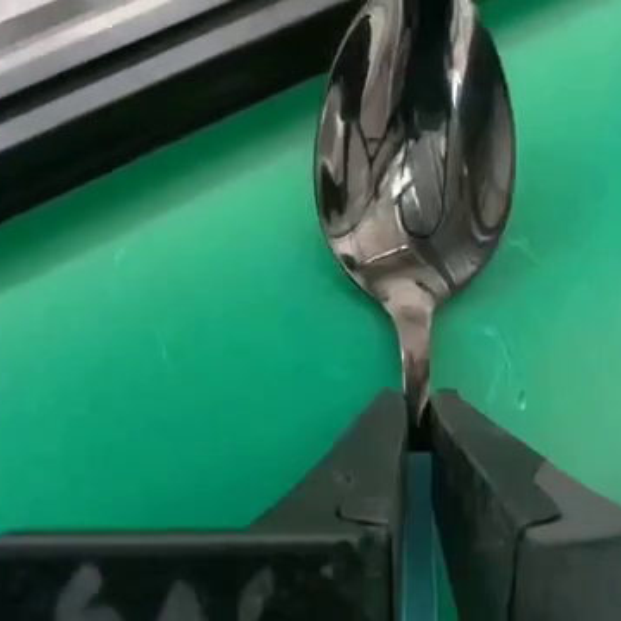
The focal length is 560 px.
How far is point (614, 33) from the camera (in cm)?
14.2
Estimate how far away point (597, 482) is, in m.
0.106
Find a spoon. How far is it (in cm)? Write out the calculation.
Location: (413, 173)
Edge pixels: (318, 211), (509, 211)
Apparent size = 509 - 318 = 191 px
Actual size ≈ 3.8 cm
Distance = focal length · actual size / apparent size = 560 · 3.8 / 191 = 11.1 cm
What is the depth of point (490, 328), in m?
0.117
